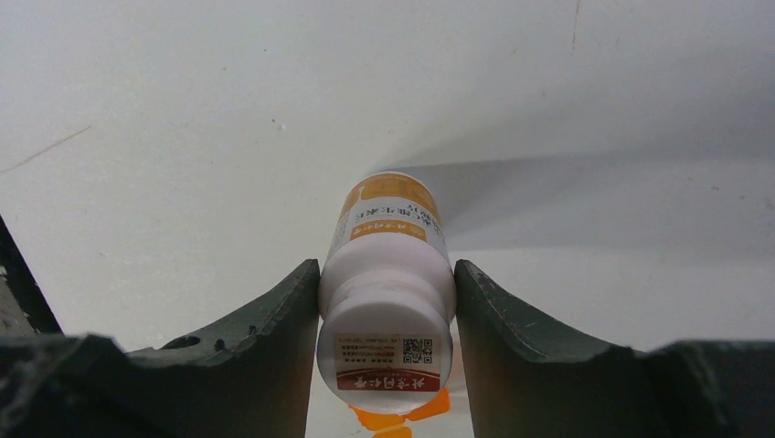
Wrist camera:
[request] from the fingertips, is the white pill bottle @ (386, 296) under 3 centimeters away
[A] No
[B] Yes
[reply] A
